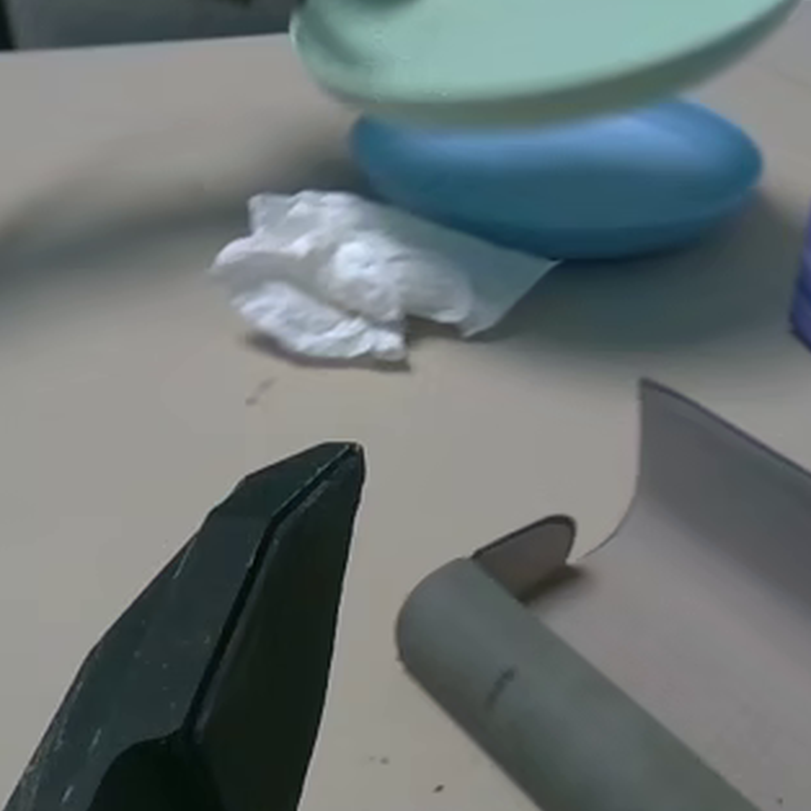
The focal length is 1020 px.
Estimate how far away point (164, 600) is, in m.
0.09
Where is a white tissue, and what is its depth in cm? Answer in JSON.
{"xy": [331, 275], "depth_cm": 35.0}
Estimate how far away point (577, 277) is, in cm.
41.1
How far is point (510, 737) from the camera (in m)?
0.22
